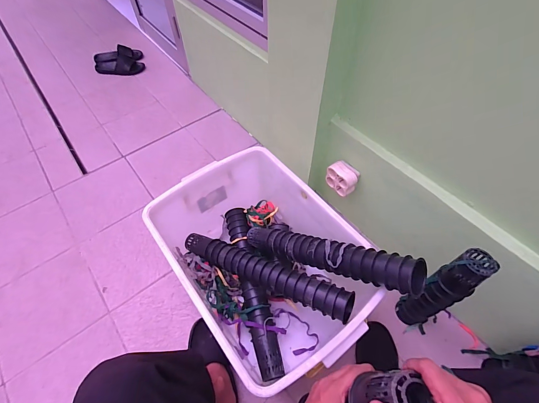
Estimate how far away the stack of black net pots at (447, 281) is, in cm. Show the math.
Edge pixels: (398, 318), (492, 256)
Real size ≈ 28.5 cm
Size in the image = sqrt((492 - 398)^2 + (318 - 256)^2) = 113 px
Focal length ≈ 290 px
Depth = focal length * real size / size in the image = 290 * 28.5 / 113 = 73.1 cm
